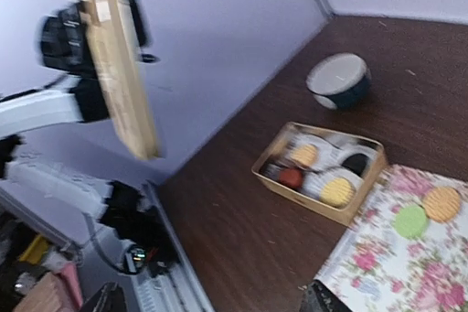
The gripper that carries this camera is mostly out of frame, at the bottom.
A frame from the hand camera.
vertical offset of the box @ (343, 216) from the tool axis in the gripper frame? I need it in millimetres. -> You'd move 159 mm down.
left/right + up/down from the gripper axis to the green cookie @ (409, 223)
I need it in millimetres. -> It's 246 mm right and 141 mm down.
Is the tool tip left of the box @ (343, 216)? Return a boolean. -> True
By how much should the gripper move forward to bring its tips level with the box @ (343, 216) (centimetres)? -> Approximately 23.0 cm.
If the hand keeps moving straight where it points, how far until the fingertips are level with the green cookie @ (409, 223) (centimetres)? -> That'd be 18.1 cm.
